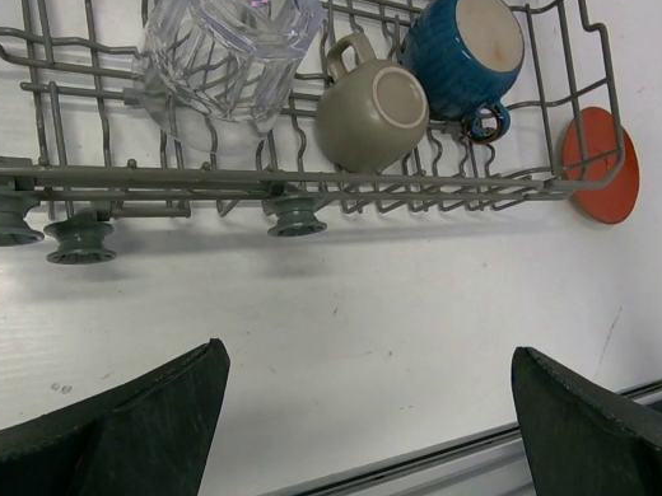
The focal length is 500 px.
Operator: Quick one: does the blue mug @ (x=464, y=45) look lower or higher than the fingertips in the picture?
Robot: Higher.
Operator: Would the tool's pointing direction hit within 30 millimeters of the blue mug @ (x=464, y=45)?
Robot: No.
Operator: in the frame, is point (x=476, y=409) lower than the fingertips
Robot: Yes.
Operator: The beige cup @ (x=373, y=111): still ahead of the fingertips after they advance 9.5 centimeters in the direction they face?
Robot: Yes.
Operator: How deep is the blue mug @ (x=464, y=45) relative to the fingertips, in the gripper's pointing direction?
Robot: 26.1 centimeters.
